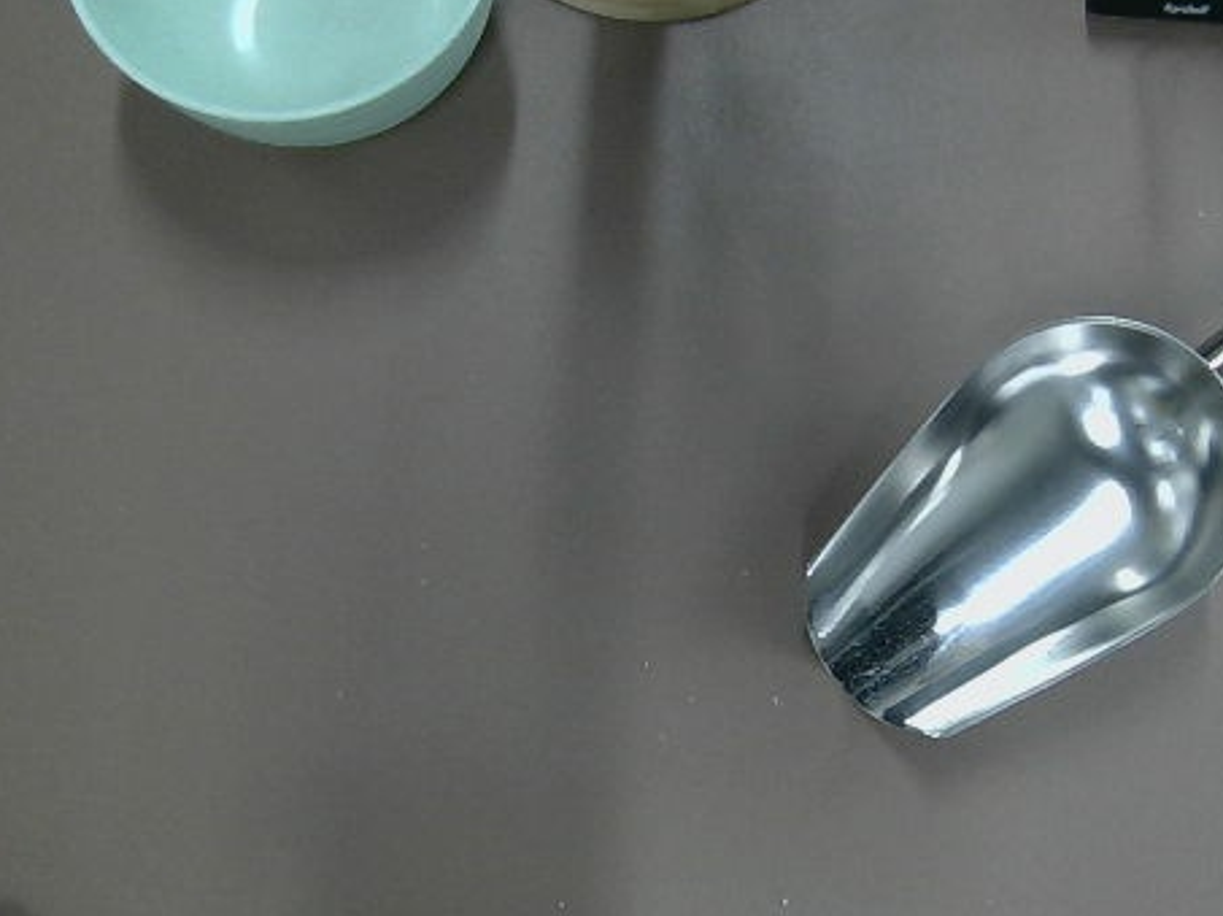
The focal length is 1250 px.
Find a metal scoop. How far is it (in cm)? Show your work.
Pixel: (1070, 501)
Edge pixels: (1081, 319), (1220, 572)
Size in the image = sqrt((1220 - 1081)^2 + (572 - 319)^2) = 289 px
Real size: about 8.9 cm
Distance from the camera = focal length * real size / size in the image = 1250 * 8.9 / 289 = 38.5 cm
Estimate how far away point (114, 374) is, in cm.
41.6
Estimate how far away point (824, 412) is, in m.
0.422
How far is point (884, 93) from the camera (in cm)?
44.2
